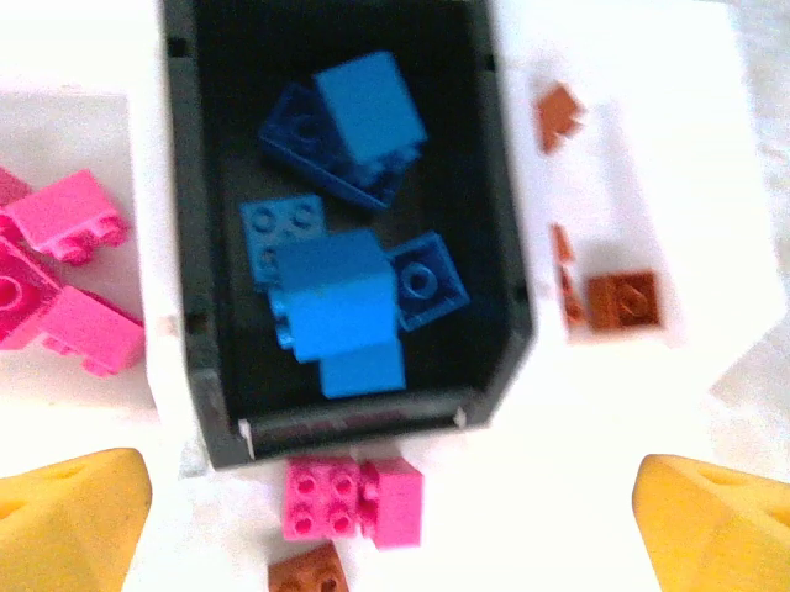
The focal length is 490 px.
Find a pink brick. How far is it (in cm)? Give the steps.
Location: (87, 327)
Opposite edges: (82, 355), (109, 306)
Span in the image = sqrt((109 - 82)^2 + (355 - 306)^2) = 56 px
Actual span ≈ 2.0 cm
Distance = focal length * actual span / span in the image = 490 * 2.0 / 56 = 17.5 cm
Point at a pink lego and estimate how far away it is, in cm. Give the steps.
Location: (69, 216)
Opposite edges: (29, 243), (108, 200)
Span in the image = sqrt((108 - 29)^2 + (243 - 200)^2) = 90 px
Actual span ≈ 3.2 cm
Distance = focal length * actual span / span in the image = 490 * 3.2 / 90 = 17.4 cm
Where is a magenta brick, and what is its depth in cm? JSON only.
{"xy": [29, 284], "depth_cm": 18.7}
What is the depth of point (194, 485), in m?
0.216
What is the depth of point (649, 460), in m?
0.090
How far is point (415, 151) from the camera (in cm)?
20.3
